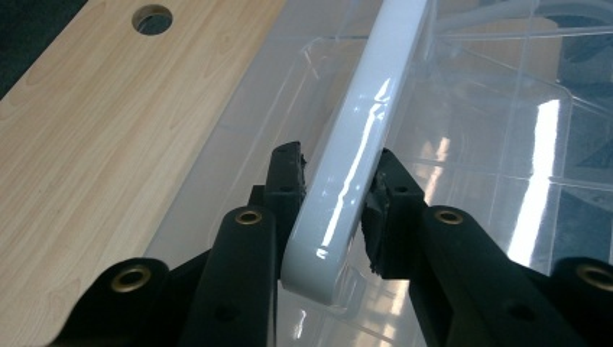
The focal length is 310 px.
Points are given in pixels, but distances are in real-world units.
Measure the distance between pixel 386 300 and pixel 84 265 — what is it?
0.294 meters

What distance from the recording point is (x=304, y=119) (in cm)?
36.5

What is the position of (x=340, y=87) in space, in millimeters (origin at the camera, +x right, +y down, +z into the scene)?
(41, -105, 383)

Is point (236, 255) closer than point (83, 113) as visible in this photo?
Yes

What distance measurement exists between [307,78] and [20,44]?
1.273 m

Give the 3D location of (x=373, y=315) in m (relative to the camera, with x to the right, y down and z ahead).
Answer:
(0.065, 0.138, 0.303)

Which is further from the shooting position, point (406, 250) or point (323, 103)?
point (323, 103)

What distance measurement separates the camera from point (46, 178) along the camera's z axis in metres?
0.321

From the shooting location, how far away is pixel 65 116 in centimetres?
34.4

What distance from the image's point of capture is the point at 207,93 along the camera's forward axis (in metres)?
0.367

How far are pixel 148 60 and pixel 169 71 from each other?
0.031m

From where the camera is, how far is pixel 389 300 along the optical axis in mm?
307

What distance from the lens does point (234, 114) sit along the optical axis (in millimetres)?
361

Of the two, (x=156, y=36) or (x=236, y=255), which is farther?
(x=156, y=36)

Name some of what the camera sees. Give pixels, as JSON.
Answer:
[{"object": "handle", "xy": [354, 161]}]

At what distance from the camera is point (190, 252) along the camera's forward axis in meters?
0.310

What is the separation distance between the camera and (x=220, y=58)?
0.383 m

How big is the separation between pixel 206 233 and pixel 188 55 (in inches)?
8.58
